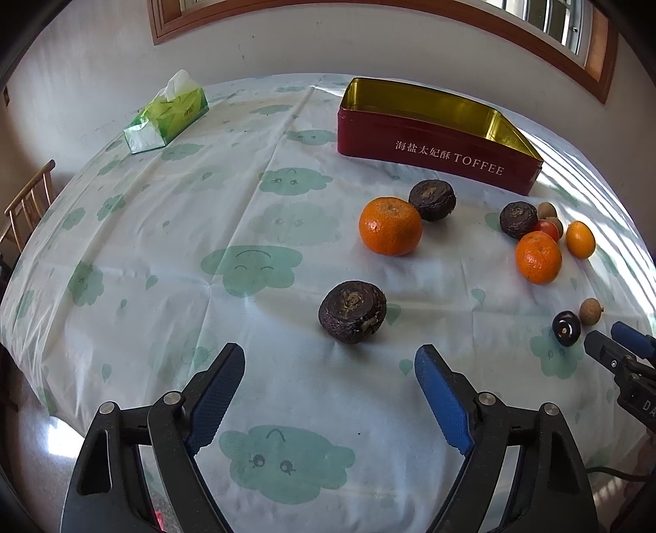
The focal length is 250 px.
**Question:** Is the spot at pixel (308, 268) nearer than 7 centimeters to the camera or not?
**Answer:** no

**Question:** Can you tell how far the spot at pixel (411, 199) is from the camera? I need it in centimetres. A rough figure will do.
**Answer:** 18 centimeters

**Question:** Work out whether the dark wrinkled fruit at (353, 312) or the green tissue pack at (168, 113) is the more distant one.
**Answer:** the green tissue pack

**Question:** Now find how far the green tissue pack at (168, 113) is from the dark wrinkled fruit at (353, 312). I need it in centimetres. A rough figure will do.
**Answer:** 39 centimeters

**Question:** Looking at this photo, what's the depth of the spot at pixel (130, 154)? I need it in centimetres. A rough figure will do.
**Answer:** 29 centimeters

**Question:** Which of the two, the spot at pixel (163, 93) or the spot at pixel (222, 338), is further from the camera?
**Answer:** the spot at pixel (163, 93)

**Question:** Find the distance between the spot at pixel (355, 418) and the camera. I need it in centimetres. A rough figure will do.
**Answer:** 11 centimeters

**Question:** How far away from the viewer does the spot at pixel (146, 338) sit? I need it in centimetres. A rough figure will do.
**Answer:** 13 centimeters

